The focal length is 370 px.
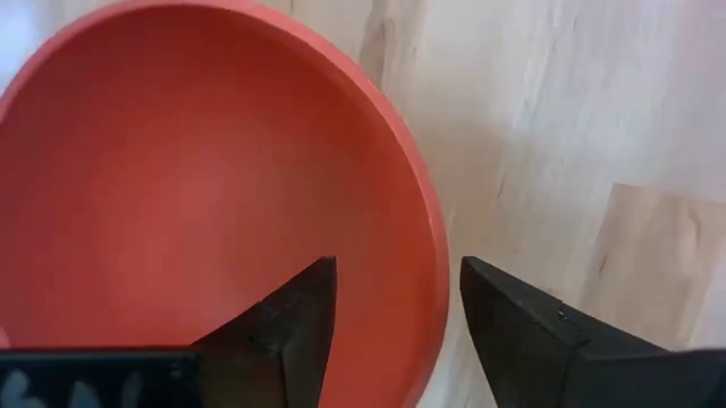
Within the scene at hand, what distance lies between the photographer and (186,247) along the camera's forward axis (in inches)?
6.01

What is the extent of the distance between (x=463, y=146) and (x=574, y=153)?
0.043 meters

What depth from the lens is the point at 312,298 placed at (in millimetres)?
77

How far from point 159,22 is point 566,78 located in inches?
5.55

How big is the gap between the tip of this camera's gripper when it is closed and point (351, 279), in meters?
0.029

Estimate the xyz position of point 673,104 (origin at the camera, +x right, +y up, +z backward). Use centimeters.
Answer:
(11.5, 3.8, -13.6)

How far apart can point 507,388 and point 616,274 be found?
98 millimetres

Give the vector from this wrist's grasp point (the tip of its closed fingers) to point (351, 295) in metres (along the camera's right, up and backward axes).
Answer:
(-0.016, -0.012, -0.022)

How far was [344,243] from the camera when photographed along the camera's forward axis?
0.447ft

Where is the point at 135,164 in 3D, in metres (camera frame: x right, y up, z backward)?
(-0.088, 0.016, -0.139)

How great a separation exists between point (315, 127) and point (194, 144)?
50mm

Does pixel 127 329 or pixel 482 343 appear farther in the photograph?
pixel 127 329

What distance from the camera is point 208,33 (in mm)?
105

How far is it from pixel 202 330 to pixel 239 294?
21 mm

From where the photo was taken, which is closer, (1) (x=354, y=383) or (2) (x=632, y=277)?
(1) (x=354, y=383)

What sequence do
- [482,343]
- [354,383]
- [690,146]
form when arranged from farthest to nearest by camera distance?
[690,146]
[354,383]
[482,343]

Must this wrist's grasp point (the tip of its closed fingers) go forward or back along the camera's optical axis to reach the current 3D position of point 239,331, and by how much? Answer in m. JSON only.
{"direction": "back", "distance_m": 0.047}

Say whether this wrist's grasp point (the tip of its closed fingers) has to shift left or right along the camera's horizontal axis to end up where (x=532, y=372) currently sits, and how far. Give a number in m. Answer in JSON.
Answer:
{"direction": "right", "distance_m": 0.021}

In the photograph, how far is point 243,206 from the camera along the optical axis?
0.150m

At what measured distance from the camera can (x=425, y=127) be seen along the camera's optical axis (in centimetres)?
15.3

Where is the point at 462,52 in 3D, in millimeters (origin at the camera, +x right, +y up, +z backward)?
(39, 62, -147)

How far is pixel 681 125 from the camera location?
0.446ft

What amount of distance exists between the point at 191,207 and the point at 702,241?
0.660ft

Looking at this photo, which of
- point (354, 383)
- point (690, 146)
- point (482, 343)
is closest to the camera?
point (482, 343)

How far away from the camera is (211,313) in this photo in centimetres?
15.4

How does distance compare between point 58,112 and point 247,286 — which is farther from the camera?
point 247,286

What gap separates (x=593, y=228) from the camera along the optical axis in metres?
0.146
